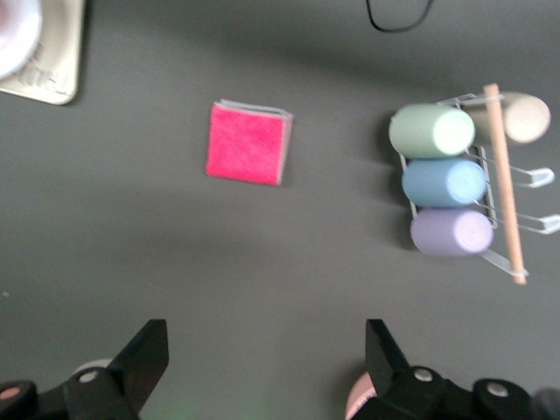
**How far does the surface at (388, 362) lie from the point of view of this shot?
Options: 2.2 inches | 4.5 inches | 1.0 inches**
4.5 inches

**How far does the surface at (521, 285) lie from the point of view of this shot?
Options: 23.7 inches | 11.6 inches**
23.7 inches

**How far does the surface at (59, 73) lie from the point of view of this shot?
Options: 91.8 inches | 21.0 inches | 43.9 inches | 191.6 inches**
21.0 inches

